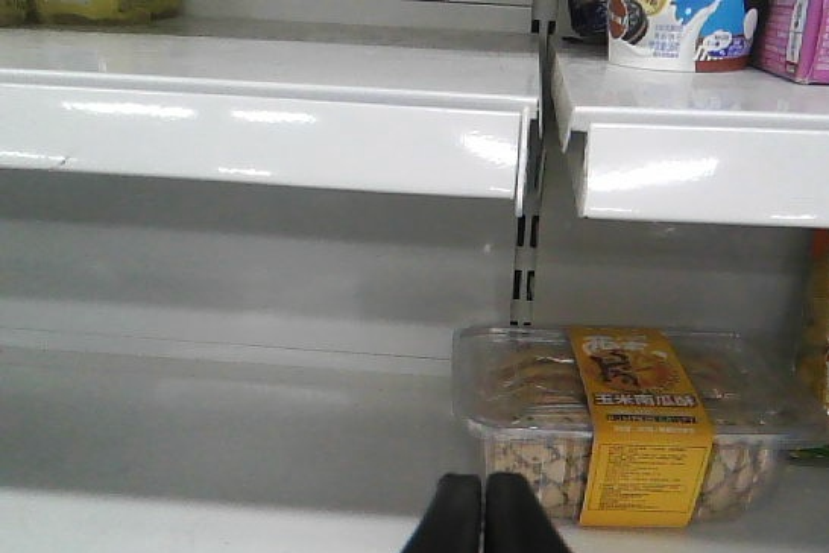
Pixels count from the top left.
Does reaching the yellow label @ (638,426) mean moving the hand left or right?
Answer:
Right.
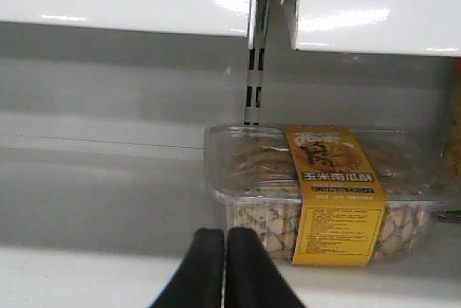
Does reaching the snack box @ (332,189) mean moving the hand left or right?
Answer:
Right.
